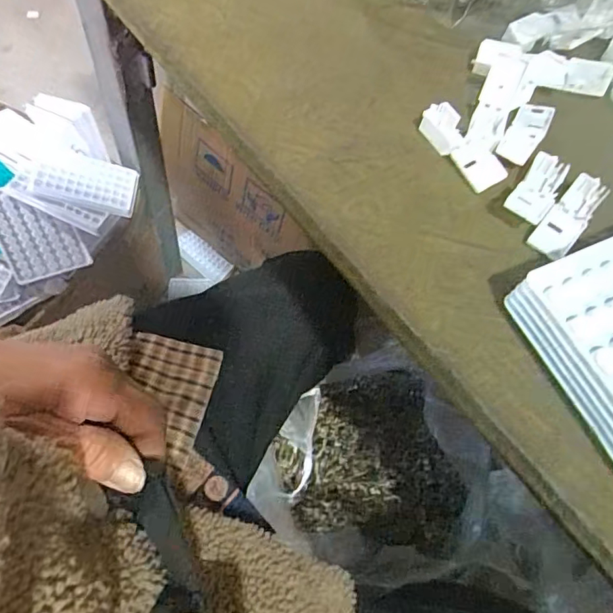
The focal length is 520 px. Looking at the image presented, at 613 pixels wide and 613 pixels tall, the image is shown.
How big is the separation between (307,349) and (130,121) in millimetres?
446

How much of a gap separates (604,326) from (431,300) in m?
0.075

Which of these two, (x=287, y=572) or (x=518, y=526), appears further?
(x=518, y=526)

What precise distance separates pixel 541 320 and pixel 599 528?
0.087 meters

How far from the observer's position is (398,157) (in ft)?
0.954

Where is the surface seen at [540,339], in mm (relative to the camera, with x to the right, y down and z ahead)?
(105, 15, 231)

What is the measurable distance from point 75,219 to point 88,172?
0.083m

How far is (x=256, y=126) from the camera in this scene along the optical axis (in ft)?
0.932

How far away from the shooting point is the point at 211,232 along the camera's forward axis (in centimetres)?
100.5

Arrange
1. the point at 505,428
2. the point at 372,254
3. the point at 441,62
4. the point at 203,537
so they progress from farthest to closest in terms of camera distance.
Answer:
the point at 441,62, the point at 203,537, the point at 372,254, the point at 505,428

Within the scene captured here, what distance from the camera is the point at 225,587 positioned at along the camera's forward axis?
0.290m

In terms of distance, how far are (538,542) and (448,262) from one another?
0.616 m

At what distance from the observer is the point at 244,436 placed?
1.409 ft

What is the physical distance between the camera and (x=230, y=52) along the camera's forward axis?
0.308 metres

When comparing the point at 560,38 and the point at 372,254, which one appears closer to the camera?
the point at 372,254

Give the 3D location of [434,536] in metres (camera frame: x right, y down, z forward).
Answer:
(0.192, 0.346, 0.776)

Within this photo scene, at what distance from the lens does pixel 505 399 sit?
230 millimetres

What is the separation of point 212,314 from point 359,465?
1.326 ft

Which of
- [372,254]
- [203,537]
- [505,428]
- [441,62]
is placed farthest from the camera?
[441,62]

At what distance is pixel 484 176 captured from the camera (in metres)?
0.282

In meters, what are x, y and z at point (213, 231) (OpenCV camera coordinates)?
(-0.178, -0.145, 0.994)

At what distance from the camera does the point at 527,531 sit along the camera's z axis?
0.710 metres
